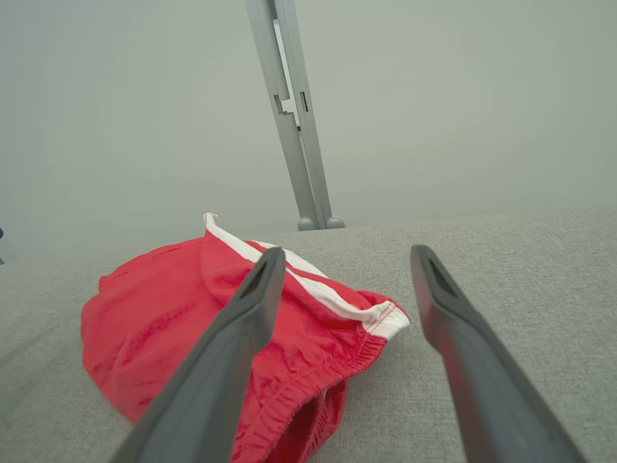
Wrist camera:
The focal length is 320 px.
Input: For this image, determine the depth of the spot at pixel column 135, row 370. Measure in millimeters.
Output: Depth: 189mm.
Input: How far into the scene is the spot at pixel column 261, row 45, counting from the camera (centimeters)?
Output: Looks like 56.3cm.
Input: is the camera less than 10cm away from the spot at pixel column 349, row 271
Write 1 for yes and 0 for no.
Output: 0
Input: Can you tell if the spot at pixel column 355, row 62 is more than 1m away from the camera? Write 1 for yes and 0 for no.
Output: 0
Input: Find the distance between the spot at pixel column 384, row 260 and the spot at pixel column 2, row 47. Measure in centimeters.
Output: Close to 88.7cm.
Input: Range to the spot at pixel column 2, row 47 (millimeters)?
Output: 666mm or so.
